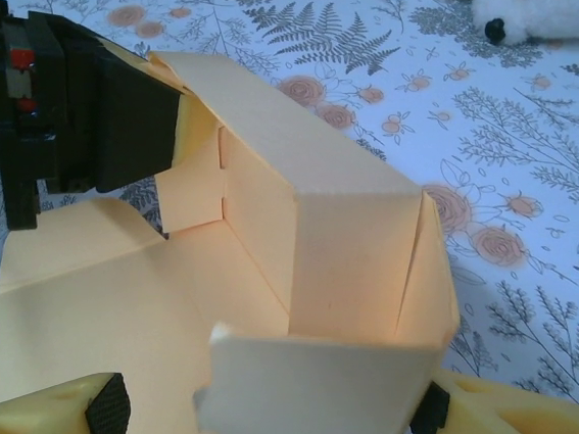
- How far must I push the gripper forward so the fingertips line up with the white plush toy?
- Estimated 11.6 inches.
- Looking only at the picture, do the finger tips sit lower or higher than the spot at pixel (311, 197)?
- The finger tips are lower in the picture.
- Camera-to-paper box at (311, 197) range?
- Looks like 3.9 inches.
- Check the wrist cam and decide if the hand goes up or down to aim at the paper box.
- Head up to aim at the paper box.
